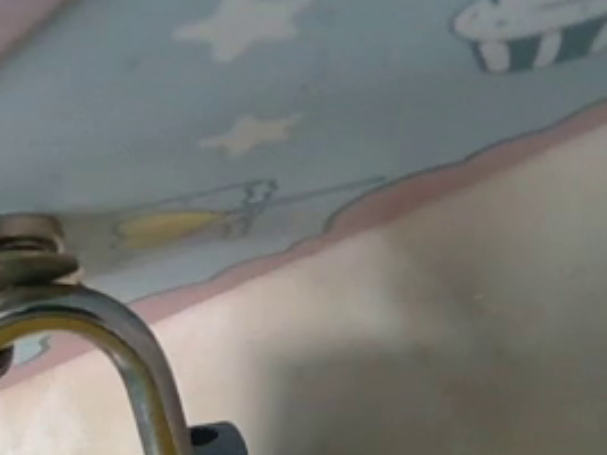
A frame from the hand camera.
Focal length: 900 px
The camera depth at the spot at <76, 447> is 0.123 m.
Out of the spot at <1, 108> and the spot at <501, 265>, the one further from the camera is the spot at <501, 265>.
The spot at <123, 440> lies at roughly 0.118 m from the camera.
The estimated depth of the spot at <289, 410> from the camera is 0.102 m.
Relative to the camera, the spot at <378, 383> sits at a depth of 0.095 m.
The spot at <367, 244> lies at roughly 0.098 m from the camera.
The spot at <378, 383> and the spot at <501, 265> are 0.018 m apart.
